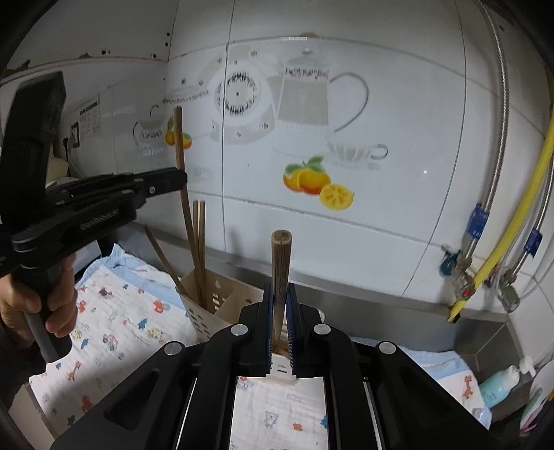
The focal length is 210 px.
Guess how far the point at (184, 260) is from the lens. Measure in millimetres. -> 406 millimetres or so.
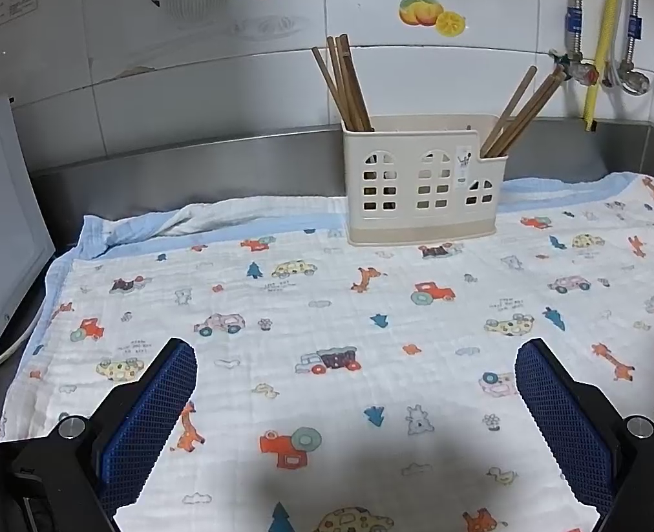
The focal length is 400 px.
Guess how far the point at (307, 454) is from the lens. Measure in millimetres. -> 265 millimetres or so.
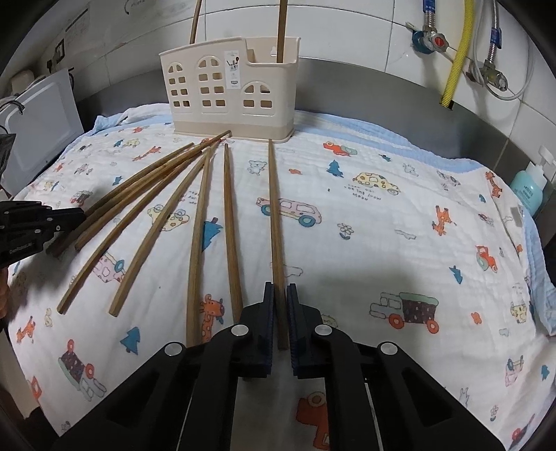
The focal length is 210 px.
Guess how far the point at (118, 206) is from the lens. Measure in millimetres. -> 176 millimetres or so.
